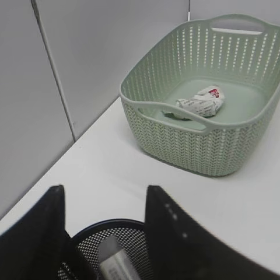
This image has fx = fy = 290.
**Question:** Approach-axis distance from fingertips to the waste paper at (198, 104), please. Give it in cm. Digits only.
**Answer:** 28.2

**Question:** Where do I need to move, side to side and up and down, to be pointing at the eraser at (115, 266) in cm? Digits only. Positive means right and up.
**Answer:** 0.9, -7.3

**Question:** If the gripper moves 5.4 centimetres in the direction it points, is it still short of the eraser at (115, 266), or not?
**Answer:** No.

**Question:** How far laterally do the gripper fingers have to travel to be aligned with the waste paper at (198, 104) in cm? Digits only. Use signs: + is right.
**Answer:** 13.4

**Question:** Which way should I jog the tool to line it up with the basket at (185, 149), left or right?
**Answer:** right

